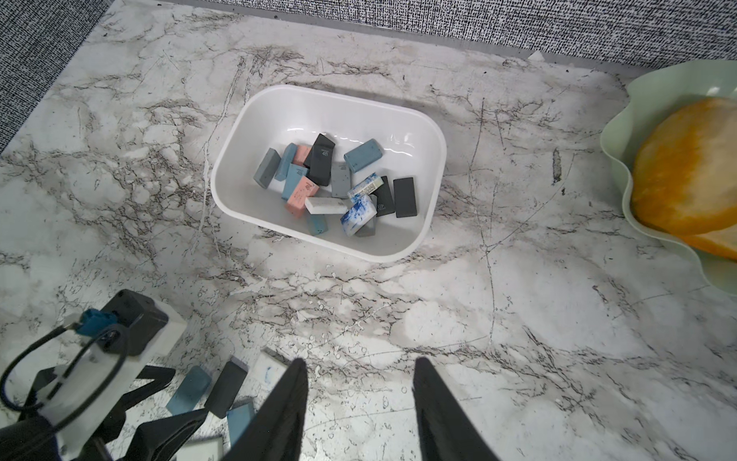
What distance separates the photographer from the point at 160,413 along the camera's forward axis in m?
0.294

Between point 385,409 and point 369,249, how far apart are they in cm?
15.3

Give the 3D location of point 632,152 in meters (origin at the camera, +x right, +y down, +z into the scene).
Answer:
(0.295, -0.082, 0.306)

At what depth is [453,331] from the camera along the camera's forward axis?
0.294 meters

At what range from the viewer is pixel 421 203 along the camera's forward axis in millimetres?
330

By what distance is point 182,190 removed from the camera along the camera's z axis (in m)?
0.376

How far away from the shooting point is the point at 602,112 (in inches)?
13.75

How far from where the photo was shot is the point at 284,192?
342 mm

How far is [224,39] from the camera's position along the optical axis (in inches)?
18.03

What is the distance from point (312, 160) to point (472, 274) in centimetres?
23.2

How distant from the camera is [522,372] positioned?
0.278 meters

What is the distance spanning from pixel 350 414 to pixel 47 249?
0.469 m

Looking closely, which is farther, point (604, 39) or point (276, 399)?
point (604, 39)

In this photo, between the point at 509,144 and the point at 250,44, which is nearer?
the point at 509,144

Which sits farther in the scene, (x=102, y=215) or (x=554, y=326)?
(x=102, y=215)

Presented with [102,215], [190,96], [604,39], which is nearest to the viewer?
[604,39]

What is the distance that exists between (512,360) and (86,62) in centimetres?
80.6

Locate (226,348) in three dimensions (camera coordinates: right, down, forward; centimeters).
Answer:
(-16.4, 12.7, 30.8)

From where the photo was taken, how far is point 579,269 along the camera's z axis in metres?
0.301

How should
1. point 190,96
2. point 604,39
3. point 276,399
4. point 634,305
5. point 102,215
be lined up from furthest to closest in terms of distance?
point 190,96 → point 102,215 → point 604,39 → point 634,305 → point 276,399

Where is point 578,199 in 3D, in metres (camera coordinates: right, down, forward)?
(0.247, -0.034, 0.322)

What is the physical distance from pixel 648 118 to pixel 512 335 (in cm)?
26.8

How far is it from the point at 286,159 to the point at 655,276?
1.422ft
